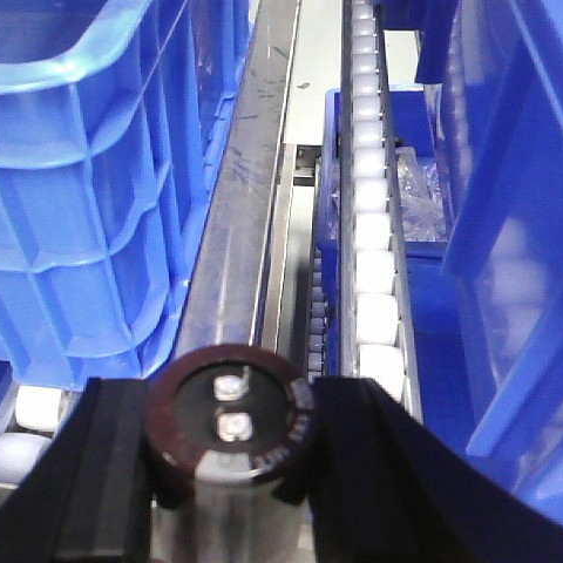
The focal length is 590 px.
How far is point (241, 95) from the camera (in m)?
0.440
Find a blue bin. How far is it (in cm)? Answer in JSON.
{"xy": [31, 175], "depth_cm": 19.1}
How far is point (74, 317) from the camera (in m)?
0.249
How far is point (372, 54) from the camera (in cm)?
55.0
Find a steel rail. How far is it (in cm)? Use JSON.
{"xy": [237, 222], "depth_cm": 33.9}
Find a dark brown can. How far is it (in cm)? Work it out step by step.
Pixel: (232, 421)
Edge pixels: (151, 453), (307, 453)
Apparent size = 307 - 151 = 156 px
Physical size: about 2.4 cm
Depth = focal length * physical size / apparent size = 590 * 2.4 / 156 = 9.1 cm
